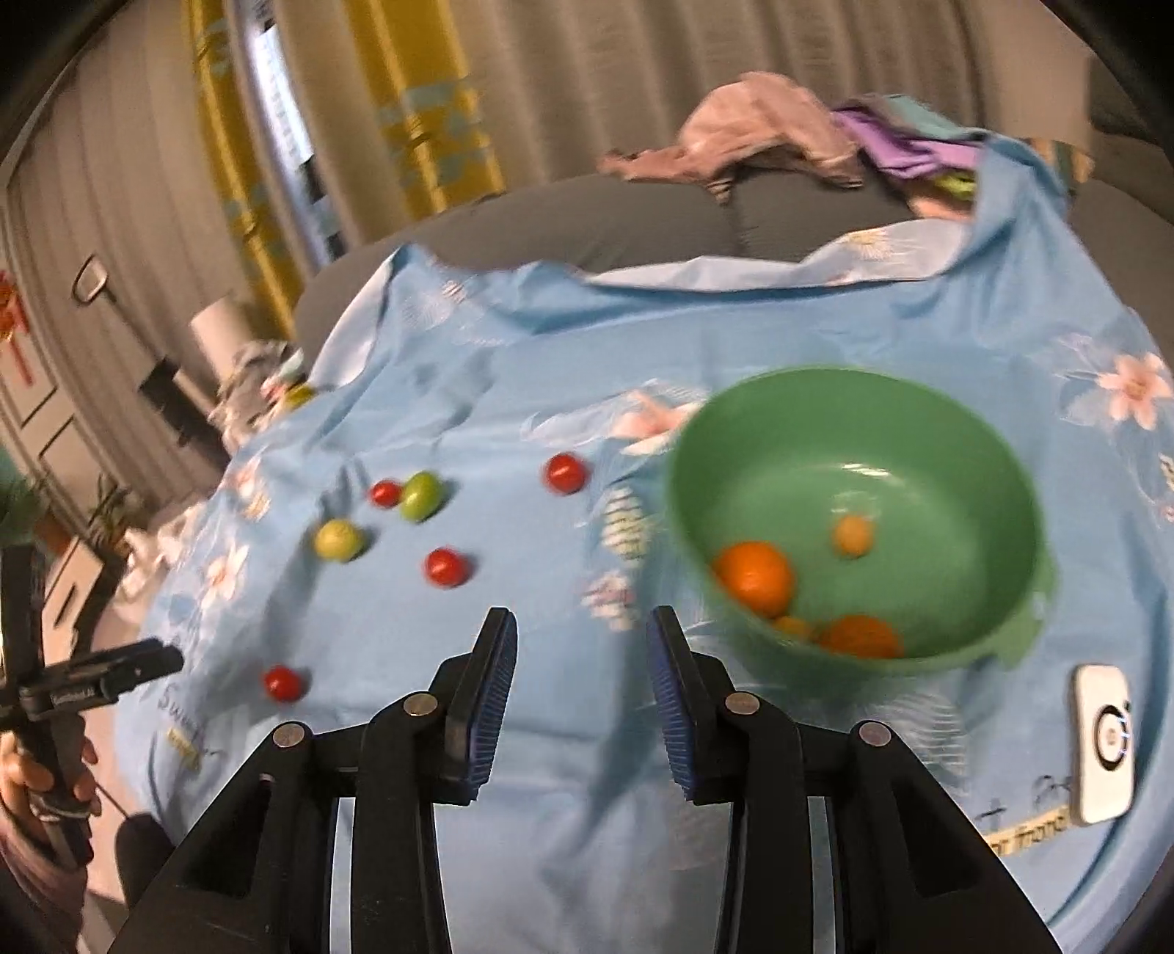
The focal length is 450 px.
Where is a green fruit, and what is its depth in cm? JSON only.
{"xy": [422, 498], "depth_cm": 34.9}
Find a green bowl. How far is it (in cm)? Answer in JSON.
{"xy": [789, 452], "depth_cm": 28.0}
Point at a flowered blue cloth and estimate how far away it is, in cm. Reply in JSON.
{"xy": [462, 376], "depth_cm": 49.4}
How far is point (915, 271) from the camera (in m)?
0.385
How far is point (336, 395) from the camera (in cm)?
62.9
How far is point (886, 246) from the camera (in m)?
0.393
